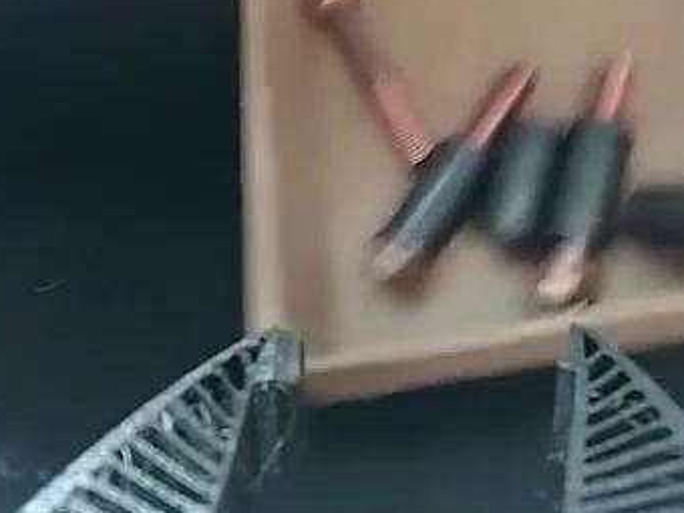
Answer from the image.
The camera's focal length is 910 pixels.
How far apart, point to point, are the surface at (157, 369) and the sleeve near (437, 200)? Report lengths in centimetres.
10cm
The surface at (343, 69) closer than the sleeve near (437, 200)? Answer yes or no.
no
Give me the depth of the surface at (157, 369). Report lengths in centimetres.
30cm
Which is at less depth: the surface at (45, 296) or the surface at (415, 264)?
the surface at (415, 264)
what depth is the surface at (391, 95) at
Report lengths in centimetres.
30cm
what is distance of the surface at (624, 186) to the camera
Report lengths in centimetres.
26cm
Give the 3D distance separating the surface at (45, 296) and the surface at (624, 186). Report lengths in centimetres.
20cm
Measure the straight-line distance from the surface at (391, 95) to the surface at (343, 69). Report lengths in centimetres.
3cm
